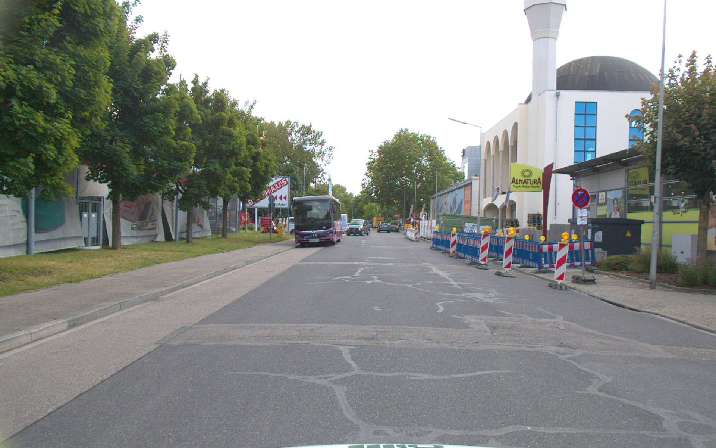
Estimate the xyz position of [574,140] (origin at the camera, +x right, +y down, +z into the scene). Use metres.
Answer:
(16.50, -5.92, 47.12)

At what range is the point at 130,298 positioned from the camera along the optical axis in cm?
1170

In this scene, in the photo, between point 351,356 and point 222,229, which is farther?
point 222,229

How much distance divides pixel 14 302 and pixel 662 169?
17.3 metres

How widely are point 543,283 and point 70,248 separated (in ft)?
59.3

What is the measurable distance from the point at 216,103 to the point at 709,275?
80.2 feet

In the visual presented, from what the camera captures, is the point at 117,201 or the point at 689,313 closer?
the point at 689,313

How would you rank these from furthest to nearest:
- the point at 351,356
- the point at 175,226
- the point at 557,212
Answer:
the point at 557,212, the point at 175,226, the point at 351,356

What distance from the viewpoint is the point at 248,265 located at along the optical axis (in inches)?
891

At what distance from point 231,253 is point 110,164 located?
7214 mm

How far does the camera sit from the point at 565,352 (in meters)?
7.56

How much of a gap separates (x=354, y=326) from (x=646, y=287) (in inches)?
443

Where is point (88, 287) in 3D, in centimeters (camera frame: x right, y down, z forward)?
(-600, 139, 1311)

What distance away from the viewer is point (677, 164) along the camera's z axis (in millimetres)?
18093

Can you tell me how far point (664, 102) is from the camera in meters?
17.7

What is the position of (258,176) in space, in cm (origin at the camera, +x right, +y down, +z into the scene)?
(-700, -278, 3999)

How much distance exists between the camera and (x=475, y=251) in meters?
25.0

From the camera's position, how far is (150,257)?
70.0ft

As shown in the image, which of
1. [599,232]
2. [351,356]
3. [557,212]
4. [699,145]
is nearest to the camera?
[351,356]

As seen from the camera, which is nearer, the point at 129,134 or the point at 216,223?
the point at 129,134

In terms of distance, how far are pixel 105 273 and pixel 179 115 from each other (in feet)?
32.3

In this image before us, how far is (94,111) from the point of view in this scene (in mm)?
14167

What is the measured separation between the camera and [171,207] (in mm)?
36236
